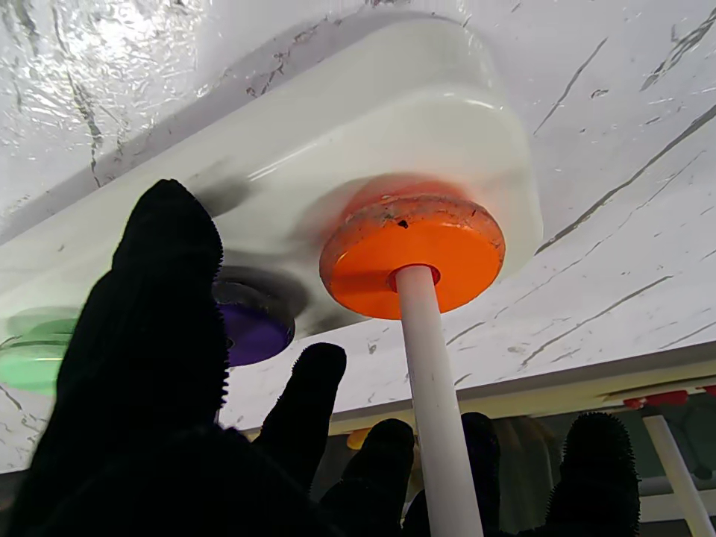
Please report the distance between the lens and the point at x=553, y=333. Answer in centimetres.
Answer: 26.0 centimetres
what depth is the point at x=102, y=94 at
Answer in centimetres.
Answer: 11.5 centimetres
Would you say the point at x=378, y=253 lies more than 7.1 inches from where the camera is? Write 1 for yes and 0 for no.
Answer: 0
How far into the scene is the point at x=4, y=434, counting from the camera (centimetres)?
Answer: 42.1 centimetres
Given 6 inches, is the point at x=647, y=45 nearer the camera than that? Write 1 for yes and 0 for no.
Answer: 1
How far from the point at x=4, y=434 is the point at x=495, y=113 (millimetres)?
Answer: 567 millimetres
